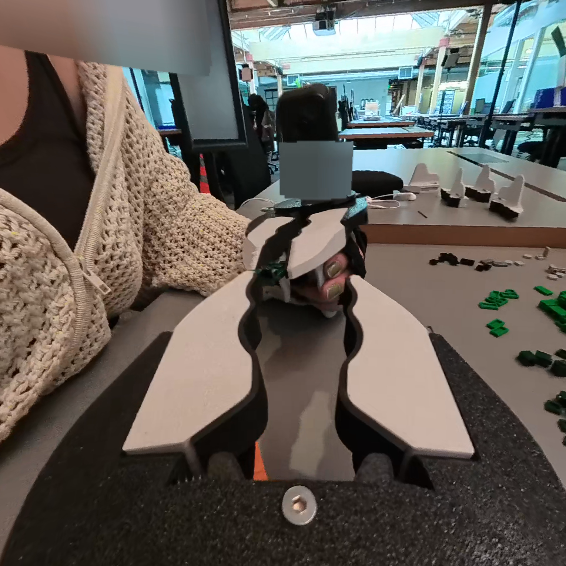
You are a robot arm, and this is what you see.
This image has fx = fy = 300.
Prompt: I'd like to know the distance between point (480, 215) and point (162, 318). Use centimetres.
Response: Close to 48.7 centimetres.

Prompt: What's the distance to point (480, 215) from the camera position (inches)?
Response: Maybe 18.3 inches.

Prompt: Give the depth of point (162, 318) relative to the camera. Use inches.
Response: I'd estimate 12.6 inches.

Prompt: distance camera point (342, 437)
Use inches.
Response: 2.9 inches.

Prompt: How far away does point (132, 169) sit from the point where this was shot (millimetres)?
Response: 319 millimetres.

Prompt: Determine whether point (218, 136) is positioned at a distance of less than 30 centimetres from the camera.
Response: No.

